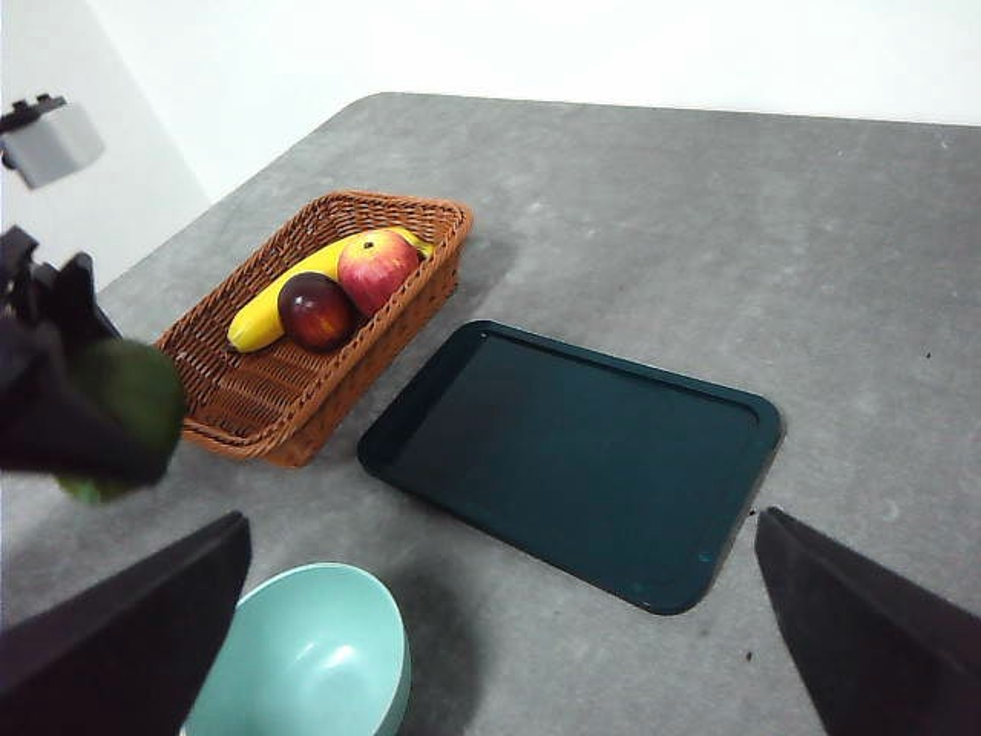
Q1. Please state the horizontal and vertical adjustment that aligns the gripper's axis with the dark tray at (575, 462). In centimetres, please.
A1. Right: 4.9 centimeters, then down: 15.7 centimeters.

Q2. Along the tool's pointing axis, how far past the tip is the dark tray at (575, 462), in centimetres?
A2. 30.6 centimeters.

